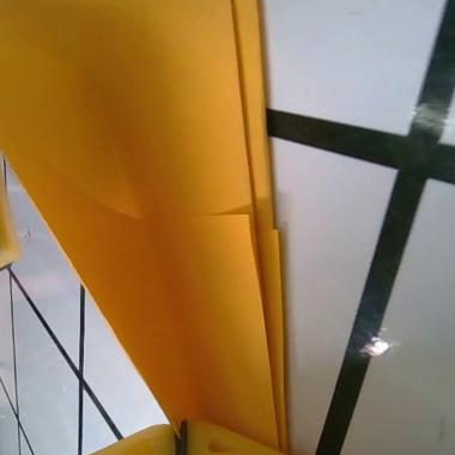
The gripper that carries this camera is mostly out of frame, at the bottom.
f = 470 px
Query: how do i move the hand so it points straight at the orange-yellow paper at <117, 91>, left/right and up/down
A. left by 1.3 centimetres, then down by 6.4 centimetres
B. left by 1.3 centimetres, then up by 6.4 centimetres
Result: B
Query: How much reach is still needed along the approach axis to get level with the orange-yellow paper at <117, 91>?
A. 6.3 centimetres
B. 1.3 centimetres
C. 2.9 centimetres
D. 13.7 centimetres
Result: C
